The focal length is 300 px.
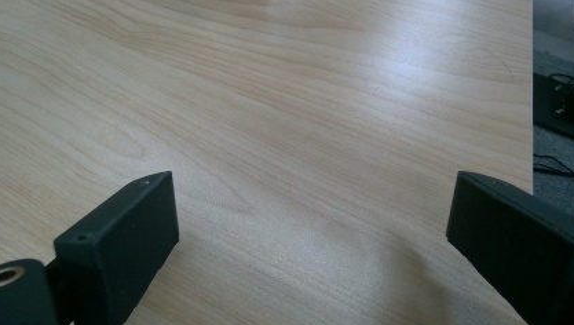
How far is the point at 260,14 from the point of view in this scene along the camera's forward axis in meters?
0.176

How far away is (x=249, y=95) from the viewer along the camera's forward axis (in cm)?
14.0

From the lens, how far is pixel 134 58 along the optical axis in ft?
0.481

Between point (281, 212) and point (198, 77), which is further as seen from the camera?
point (198, 77)

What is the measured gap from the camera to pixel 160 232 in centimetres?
7.4

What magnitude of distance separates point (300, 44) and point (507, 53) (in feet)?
0.411

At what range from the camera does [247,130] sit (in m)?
0.129

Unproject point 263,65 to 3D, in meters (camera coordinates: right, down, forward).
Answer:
(-0.012, -0.049, 0.152)

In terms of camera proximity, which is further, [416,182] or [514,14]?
[514,14]

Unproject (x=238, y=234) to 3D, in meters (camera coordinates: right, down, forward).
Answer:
(-0.017, 0.025, 0.104)

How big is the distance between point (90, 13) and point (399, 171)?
18.1cm

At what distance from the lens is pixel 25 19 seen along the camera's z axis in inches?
6.09

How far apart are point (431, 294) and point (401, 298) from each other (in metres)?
0.011

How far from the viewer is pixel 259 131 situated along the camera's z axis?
0.129 m

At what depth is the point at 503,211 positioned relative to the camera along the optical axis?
0.071 metres

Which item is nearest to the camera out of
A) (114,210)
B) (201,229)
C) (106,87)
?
(114,210)

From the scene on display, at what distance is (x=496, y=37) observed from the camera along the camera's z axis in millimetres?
186

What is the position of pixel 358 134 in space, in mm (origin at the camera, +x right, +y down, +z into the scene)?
(32, -13, 133)

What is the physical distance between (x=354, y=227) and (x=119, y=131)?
0.333 ft

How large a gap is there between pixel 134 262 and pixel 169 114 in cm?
8.0

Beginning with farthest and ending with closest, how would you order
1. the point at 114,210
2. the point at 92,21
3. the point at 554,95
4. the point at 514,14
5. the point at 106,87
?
the point at 554,95 > the point at 514,14 > the point at 92,21 > the point at 106,87 > the point at 114,210

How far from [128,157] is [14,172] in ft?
0.128

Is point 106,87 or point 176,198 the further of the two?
point 106,87
